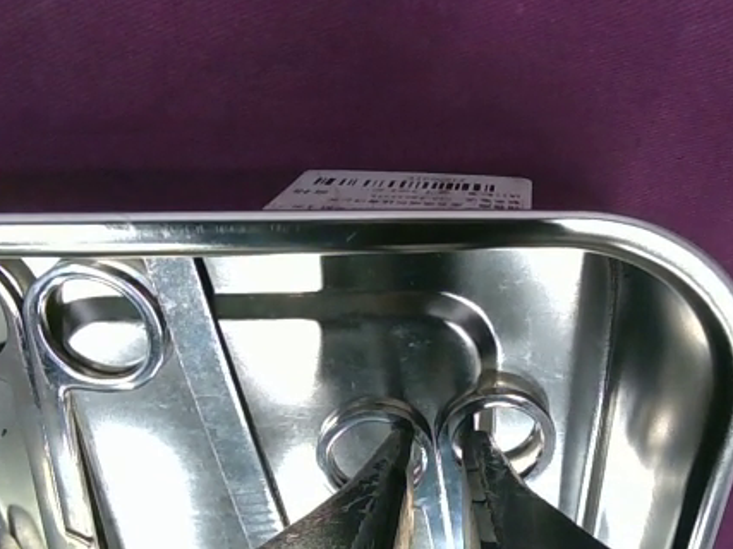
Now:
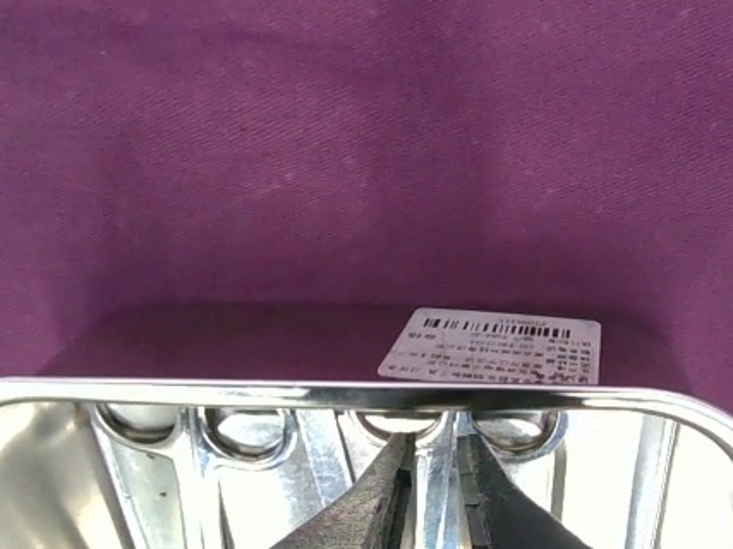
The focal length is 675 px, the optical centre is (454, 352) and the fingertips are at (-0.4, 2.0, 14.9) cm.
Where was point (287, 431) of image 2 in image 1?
[154, 344]
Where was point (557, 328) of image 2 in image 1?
[478, 183]
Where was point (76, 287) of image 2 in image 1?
out of view
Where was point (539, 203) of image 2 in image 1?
out of view
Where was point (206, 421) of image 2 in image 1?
[49, 325]
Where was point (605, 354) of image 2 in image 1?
[537, 204]
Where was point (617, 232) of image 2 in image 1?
[542, 43]
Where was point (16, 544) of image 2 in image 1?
out of view
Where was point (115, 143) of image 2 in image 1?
out of view
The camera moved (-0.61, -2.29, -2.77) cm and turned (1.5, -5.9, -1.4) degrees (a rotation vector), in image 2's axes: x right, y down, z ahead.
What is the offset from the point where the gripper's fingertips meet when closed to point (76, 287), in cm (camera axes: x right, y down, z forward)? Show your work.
In image 1: out of view, so can't triangulate
Depth by eye ≈ 15.1 cm
Right of the camera ≈ -8.6 cm
Down from the camera ≈ -1.5 cm
Offset = (right, down, depth) - fingertips = (-8.6, -1.5, 15.1) - (-0.4, 2.0, 14.9) = (-8.2, -3.5, 0.2) cm
Between the fingers? no
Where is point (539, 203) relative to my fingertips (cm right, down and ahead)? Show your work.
In image 1: out of view, so can't triangulate
Depth by eye ≈ 13.6 cm
Right of the camera = (x - centre x) · depth / focal length = (539 - 454) · 13.6 / 675 = 1.7 cm
Down from the camera = (y - centre y) · depth / focal length = (203 - 352) · 13.6 / 675 = -3.0 cm
Offset = (right, down, depth) - fingertips = (1.7, -3.0, 13.6) - (-0.4, 2.0, 14.9) = (2.1, -5.0, -1.3) cm
Between the fingers? no
